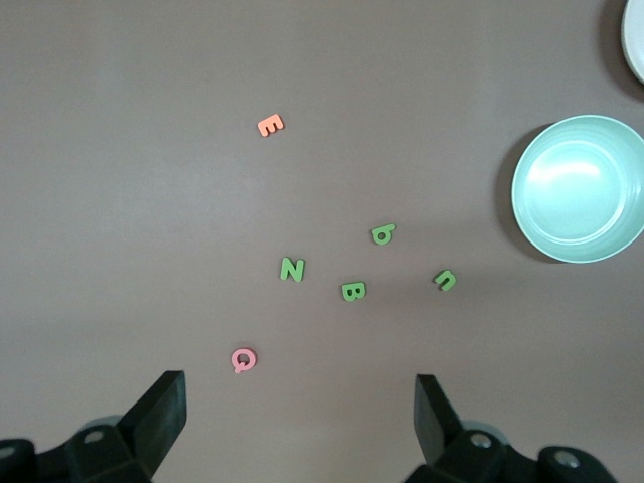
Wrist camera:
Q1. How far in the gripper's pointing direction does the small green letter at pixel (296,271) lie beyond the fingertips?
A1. 39.0 centimetres from the fingertips.

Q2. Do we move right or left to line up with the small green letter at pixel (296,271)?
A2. My answer: left.

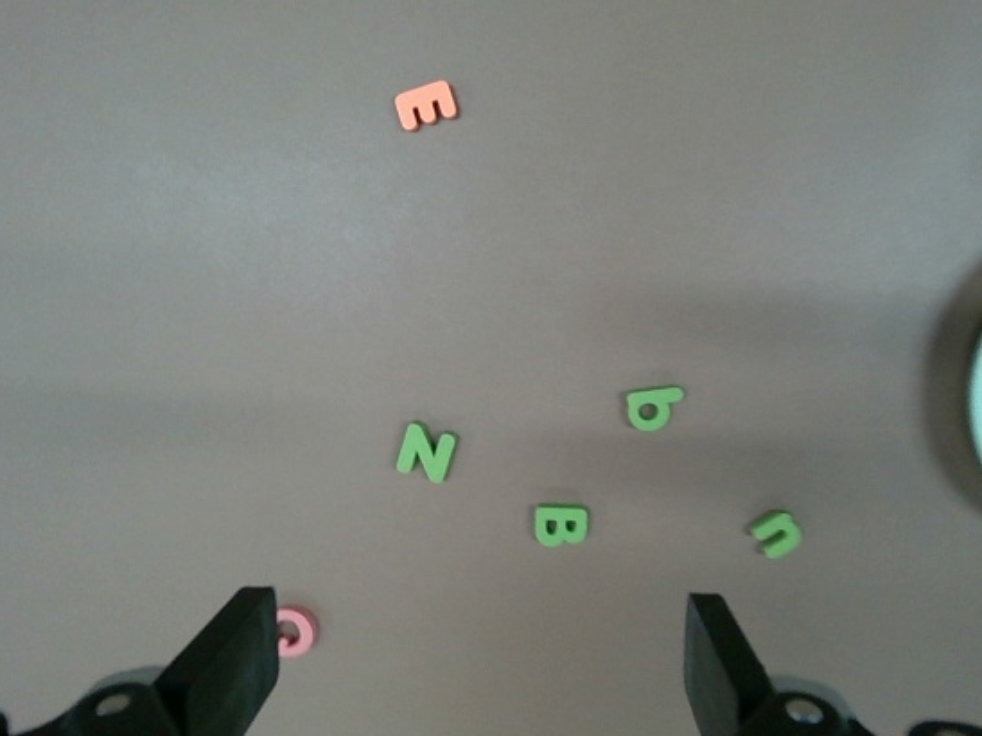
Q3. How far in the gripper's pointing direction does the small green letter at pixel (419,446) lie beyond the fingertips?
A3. 25.3 centimetres from the fingertips.

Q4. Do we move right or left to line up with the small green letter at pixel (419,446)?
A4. My answer: left.

